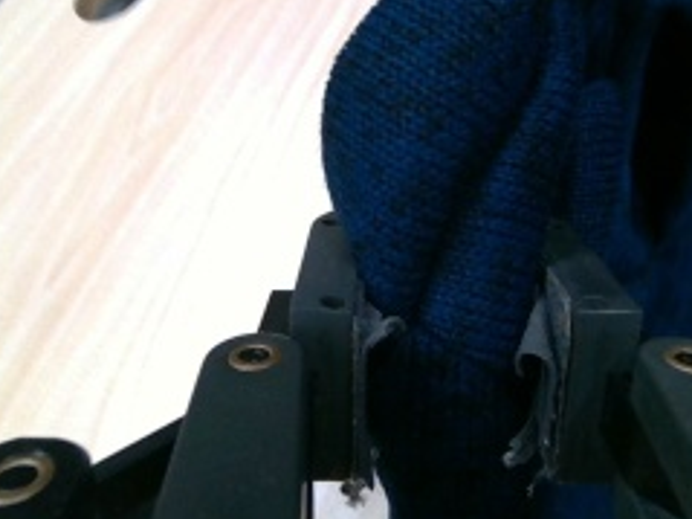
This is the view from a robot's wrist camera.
<question>Checking: how far is the bunched navy knit garment seen at column 496, row 172 from my camera right now? Report lengths in cm. Reply in plain English.</question>
<answer>Around 8.6 cm.</answer>
<question>Checking: how far is the spot at column 493, row 436 from my camera right now? Report lengths in cm. Reply in plain English.</question>
<answer>Around 8.9 cm.</answer>
<question>Checking: how far is the spot at column 18, row 47 from my camera right now? Report lengths in cm. Reply in plain English.</question>
<answer>Around 38.3 cm.</answer>
<question>Checking: how far is the spot at column 380, row 302 from my camera right now? Report lengths in cm. Reply in plain English.</question>
<answer>Around 8.7 cm.</answer>
<question>Checking: how far is the spot at column 424, row 36 from my camera right now? Report lengths in cm. Reply in plain English.</question>
<answer>Around 8.0 cm.</answer>
<question>Checking: how far is the spot at column 577, row 140 from my camera right now? Report lengths in cm. Reply in plain English.</question>
<answer>Around 9.5 cm.</answer>
<question>How much distance separates the camera from the spot at column 279, row 407? Report lengths in cm. Reply in plain English.</question>
<answer>I'd say 6.5 cm.</answer>
<question>So how far away from us is the spot at column 53, row 24 in this picture? Report lengths in cm. Reply in plain English.</question>
<answer>I'd estimate 38.2 cm.</answer>
